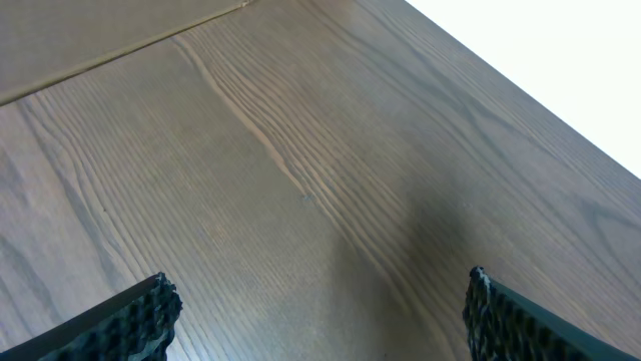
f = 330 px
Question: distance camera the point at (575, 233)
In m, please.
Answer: About 0.367 metres

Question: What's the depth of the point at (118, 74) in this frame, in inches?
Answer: About 15.3 inches

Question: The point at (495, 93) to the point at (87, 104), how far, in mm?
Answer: About 518 millimetres

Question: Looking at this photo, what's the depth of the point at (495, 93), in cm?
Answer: About 45.4 centimetres

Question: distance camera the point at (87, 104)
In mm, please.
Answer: About 366 millimetres

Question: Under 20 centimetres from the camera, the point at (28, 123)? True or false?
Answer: False

